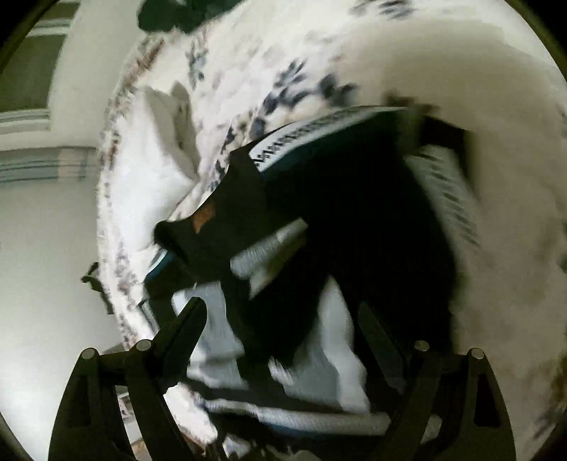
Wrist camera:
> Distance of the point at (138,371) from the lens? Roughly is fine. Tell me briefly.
Relative to the camera, the point at (138,371) sits at a depth of 0.05 metres.
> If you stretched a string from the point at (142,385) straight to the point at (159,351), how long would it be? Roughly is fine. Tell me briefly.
The 3D distance between the point at (142,385) and the point at (159,351) comes to 0.02 metres.
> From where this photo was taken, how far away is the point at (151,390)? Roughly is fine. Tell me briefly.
The point at (151,390) is at a depth of 0.04 metres.
